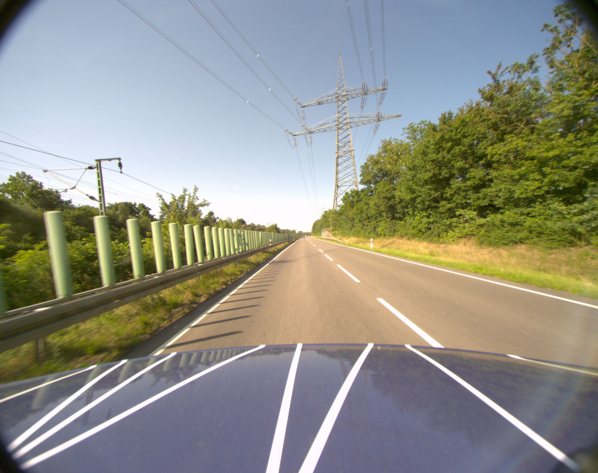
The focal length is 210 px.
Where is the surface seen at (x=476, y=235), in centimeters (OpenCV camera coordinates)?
(1048, -22, 1250)

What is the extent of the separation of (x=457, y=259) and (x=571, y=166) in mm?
5596

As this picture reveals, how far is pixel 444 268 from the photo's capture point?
9333mm

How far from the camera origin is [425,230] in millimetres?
17164

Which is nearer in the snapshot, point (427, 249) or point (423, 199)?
point (427, 249)

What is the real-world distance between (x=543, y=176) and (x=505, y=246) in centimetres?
338

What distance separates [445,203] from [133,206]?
7201 cm

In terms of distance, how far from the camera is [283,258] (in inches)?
623

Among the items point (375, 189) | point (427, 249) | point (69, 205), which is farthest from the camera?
point (69, 205)

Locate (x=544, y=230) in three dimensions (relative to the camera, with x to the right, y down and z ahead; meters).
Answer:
(10.15, -0.36, 8.74)

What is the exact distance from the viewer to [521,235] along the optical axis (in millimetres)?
9936

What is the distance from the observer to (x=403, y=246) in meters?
18.8

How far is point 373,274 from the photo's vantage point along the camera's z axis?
9026 millimetres

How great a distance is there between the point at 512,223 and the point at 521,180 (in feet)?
8.39

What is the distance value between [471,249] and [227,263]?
13.5 m

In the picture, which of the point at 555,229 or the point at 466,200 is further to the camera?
the point at 466,200

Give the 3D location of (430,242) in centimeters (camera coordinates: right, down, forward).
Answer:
(1015, 30, 1637)

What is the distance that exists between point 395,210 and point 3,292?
25825mm

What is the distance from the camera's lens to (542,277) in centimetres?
728

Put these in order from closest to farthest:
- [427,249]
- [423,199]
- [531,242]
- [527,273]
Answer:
[527,273]
[531,242]
[427,249]
[423,199]

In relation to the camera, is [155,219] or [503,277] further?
[155,219]

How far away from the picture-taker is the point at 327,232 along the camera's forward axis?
63731mm

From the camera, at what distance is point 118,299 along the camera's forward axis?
337cm
